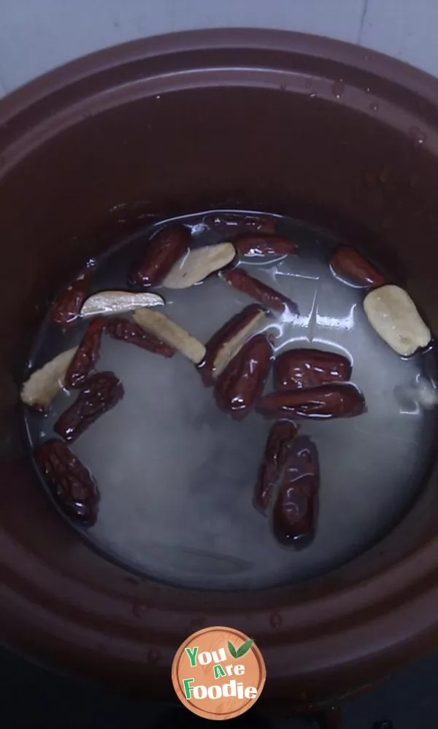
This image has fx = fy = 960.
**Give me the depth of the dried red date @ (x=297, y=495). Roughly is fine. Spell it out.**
Fourteen inches

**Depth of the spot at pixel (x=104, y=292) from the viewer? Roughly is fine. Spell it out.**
Fifteen inches

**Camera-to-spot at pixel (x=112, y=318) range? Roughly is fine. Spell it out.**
Fifteen inches

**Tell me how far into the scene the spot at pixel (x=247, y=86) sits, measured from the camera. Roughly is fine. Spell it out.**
Thirteen inches

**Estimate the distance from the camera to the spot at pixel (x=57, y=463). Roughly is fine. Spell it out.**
Fourteen inches

